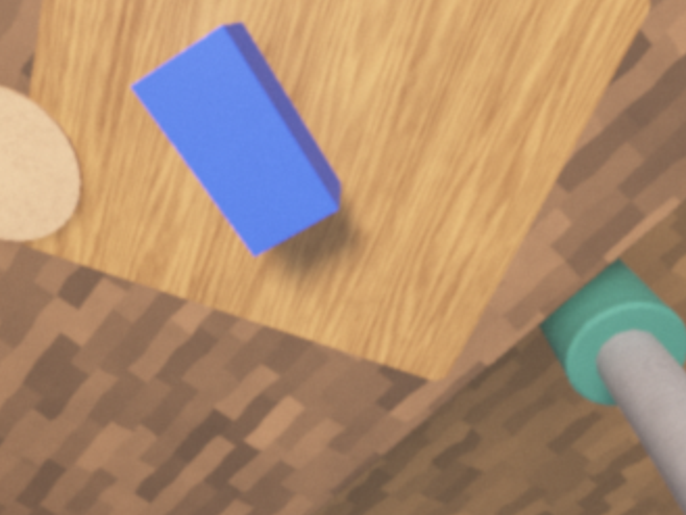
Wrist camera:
Could you work out the distance between the block at (242,136) and pixel (474,436)? Roughly is fine. Answer: Approx. 124cm.
How far back from the lens is pixel (19,224)? Roughly is fine. Answer: Approx. 40cm.
For this image, determine the depth of pixel (359,251). Roughly is fine. Answer: Approx. 41cm.
What is the depth value of the block at (242,136)? Roughly is fine. Answer: Approx. 32cm.
Of pixel (474,436) and pixel (393,378), which lies nearer to the camera? Answer: Pixel (393,378).
